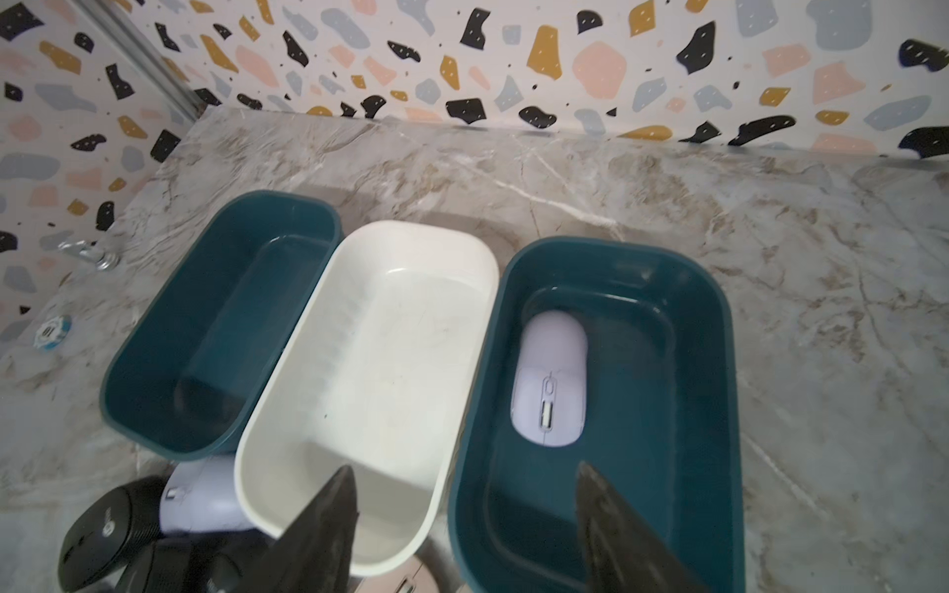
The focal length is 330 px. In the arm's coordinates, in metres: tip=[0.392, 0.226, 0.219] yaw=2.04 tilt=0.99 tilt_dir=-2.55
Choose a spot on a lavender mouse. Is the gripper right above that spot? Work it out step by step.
Lavender mouse: pixel (549, 379)
Where the gripper would land: (511, 494)
Error right in the picture: about 0.036 m
Error up in the picture: about 0.074 m
Picture right, in the arm's axes = (cos(yaw), sin(yaw)) = (cos(2.04), sin(2.04)) = (-0.452, 0.892)
Picture up, in the arm's axes = (-sin(yaw), cos(yaw)) = (-0.892, -0.452)
Move = error right * picture right + error up * picture up = 0.036 * (-0.452, 0.892) + 0.074 * (-0.892, -0.452) = (-0.082, -0.001) m
Target = tip + move = (0.392, 0.226) + (-0.082, -0.001) = (0.310, 0.225) m
Length of the move = sqrt((-0.082)^2 + (-0.001)^2) = 0.082 m
Lined up (within 0.02 m)? 0.082 >= 0.02, so no
